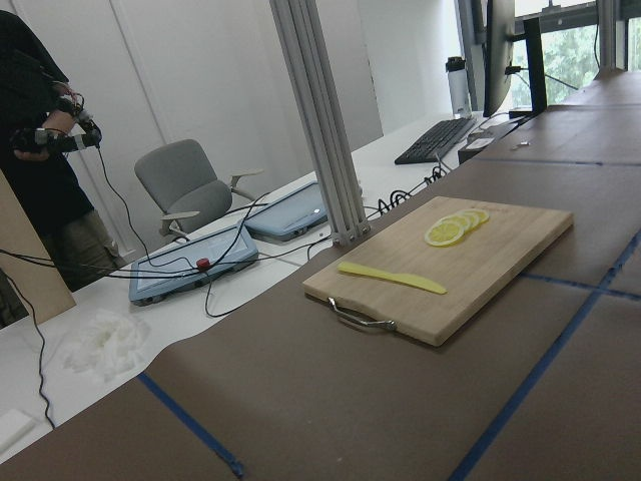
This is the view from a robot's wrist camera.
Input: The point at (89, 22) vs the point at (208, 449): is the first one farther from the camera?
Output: yep
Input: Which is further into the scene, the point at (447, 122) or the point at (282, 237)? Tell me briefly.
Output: Looks like the point at (447, 122).
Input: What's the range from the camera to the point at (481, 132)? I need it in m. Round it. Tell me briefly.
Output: The depth is 1.4 metres.
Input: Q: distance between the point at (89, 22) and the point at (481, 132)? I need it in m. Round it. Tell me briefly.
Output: Just about 1.9 metres.
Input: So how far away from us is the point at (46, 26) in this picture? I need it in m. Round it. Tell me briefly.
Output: Looks like 2.1 metres.
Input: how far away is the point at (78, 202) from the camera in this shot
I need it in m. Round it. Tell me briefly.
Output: 1.4 metres or so.
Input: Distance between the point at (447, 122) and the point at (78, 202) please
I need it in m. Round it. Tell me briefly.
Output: ~1.3 metres
